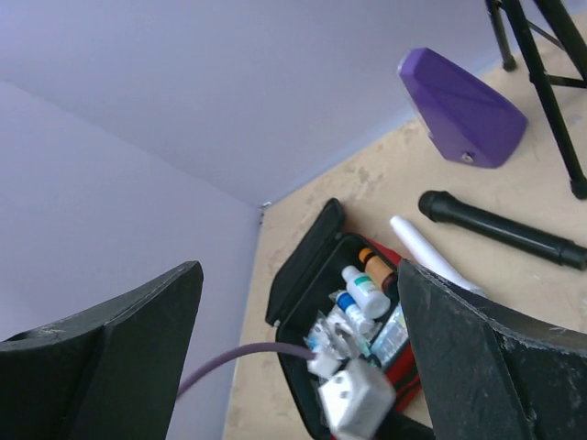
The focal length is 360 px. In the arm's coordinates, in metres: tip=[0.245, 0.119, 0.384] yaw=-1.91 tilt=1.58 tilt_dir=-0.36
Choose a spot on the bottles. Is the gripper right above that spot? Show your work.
Bottles: at (363, 291)
Spot straight below the gripper: right of the image
Gap right in the image ≈ -0.225 m
Gap up in the image ≈ 0.209 m
Image right, in the arm's axes = (cos(yaw), sin(yaw)) = (cos(-1.91), sin(-1.91)) = (-0.333, -0.943)
Image up, in the arm's axes = (-sin(yaw), cos(yaw)) = (0.943, -0.333)
Move = gap right × image right + gap up × image up = -0.225 × (-0.333, -0.943) + 0.209 × (0.943, -0.333) = (0.272, 0.143) m
Target = tip + move = (0.245, 0.119) + (0.272, 0.143) = (0.517, 0.262) m
Length of the move = √(0.272² + 0.143²) = 0.307 m
Lined up (within 0.02 m)? 0.307 ≥ 0.02, so no
